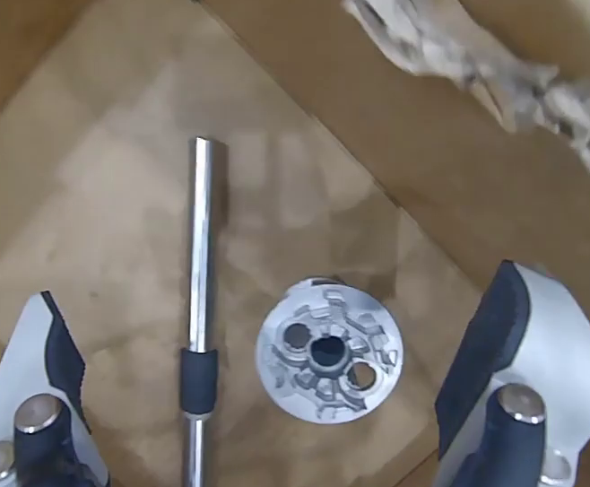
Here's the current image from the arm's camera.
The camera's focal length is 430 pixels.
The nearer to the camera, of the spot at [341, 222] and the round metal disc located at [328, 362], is the round metal disc located at [328, 362].
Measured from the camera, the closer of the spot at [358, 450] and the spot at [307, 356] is the spot at [307, 356].
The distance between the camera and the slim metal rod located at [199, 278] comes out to 8.2 inches.
